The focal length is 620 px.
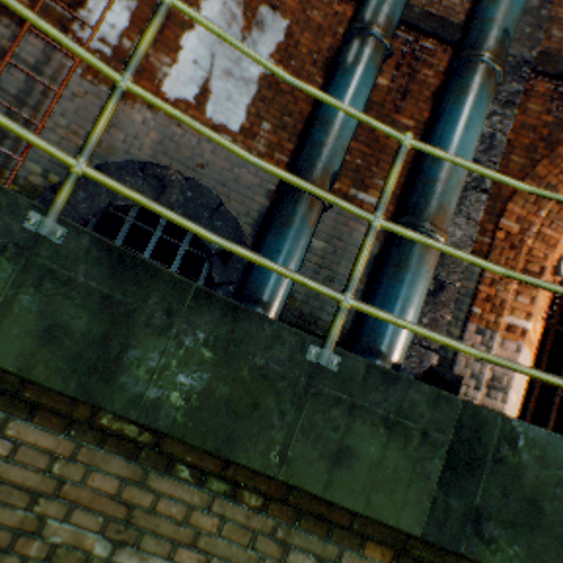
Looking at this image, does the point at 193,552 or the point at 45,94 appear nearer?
the point at 193,552

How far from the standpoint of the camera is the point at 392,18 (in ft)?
22.8

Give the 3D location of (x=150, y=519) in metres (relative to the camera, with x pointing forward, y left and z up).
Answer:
(3.09, 0.64, -1.17)

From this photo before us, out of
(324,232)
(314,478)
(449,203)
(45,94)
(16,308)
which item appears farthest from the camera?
(324,232)

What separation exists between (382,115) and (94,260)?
5.28 metres

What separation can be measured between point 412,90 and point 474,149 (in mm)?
1172

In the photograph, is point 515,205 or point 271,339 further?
point 515,205

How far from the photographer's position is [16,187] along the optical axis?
5891 millimetres

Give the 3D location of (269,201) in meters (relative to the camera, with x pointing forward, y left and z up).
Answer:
(6.85, 0.13, 0.88)

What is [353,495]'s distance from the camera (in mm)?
2966

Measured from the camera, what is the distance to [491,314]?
657 centimetres

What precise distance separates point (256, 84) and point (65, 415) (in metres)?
4.99

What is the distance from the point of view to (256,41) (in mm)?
7094

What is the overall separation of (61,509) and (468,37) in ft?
21.5

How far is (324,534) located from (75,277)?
1796 mm

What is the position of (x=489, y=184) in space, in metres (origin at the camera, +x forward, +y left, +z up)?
(6.93, -2.33, 1.09)

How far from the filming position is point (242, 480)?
3.23 metres

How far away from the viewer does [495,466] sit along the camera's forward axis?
9.82 feet

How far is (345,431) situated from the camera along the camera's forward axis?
3.02 meters

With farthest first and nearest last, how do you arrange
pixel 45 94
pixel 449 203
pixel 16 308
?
1. pixel 449 203
2. pixel 45 94
3. pixel 16 308

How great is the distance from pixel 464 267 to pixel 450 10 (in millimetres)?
3424

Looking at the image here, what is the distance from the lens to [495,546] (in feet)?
9.46

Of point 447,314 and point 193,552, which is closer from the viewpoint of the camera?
point 193,552
